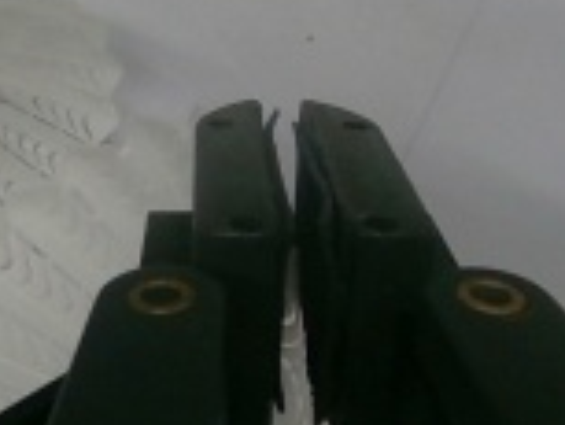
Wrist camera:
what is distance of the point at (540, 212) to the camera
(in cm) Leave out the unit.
17.2
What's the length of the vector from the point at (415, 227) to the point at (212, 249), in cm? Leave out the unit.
2.1
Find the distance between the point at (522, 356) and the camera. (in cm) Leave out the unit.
6.8
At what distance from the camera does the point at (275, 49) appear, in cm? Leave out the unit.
18.6
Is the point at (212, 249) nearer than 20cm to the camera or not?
yes
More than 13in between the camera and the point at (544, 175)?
no
